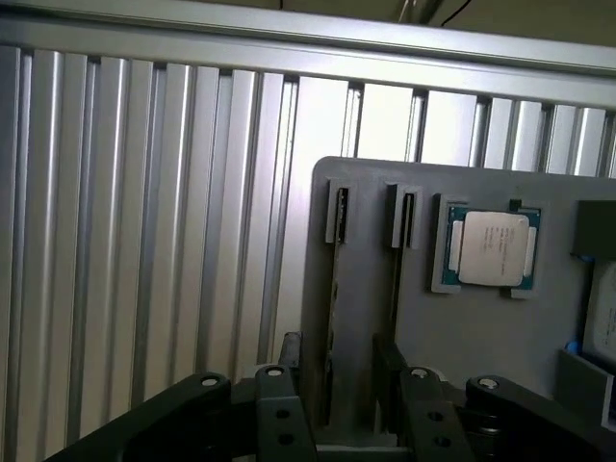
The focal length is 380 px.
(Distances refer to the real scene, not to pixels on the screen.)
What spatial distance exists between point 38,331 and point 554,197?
33.4 centimetres

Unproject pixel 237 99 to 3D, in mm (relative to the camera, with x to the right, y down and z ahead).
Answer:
(-43, -83, 232)

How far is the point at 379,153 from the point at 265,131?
72mm

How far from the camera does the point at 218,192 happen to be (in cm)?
23.8

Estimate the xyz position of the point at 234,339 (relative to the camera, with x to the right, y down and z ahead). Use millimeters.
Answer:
(-47, 66, 242)

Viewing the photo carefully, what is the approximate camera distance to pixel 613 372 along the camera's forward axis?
206 mm

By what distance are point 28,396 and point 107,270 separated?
0.098 metres

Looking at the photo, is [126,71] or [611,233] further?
[126,71]

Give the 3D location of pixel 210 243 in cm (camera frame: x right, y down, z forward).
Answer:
(-6.1, 0.5, 24.0)

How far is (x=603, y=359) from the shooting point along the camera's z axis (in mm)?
212

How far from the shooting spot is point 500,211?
21.8cm

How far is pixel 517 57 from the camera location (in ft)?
0.755

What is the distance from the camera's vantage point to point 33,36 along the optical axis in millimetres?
226

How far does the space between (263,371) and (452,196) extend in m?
0.158

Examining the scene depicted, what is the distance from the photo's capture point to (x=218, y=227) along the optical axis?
0.239 m

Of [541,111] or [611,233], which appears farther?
[541,111]

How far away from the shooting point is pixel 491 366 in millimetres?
235

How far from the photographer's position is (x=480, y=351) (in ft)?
0.768

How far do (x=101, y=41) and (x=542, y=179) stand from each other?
281 mm

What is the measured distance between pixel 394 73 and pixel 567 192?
0.421 feet
